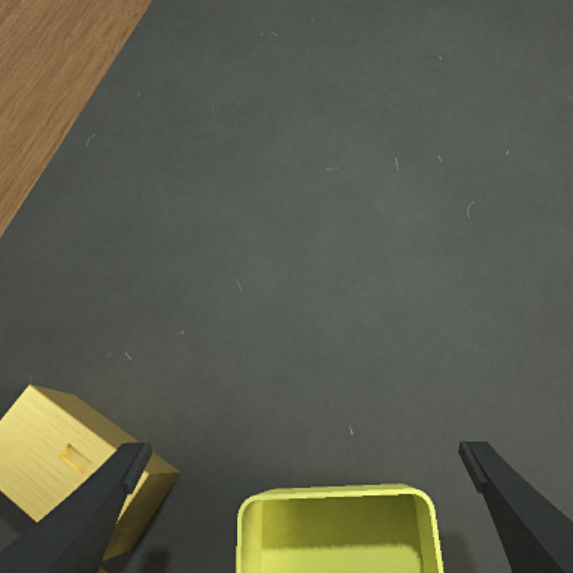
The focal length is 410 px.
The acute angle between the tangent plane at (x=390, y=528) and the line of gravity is 90°.
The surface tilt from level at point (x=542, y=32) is 0°.
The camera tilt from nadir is 25°.
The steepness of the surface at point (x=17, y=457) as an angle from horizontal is 0°.
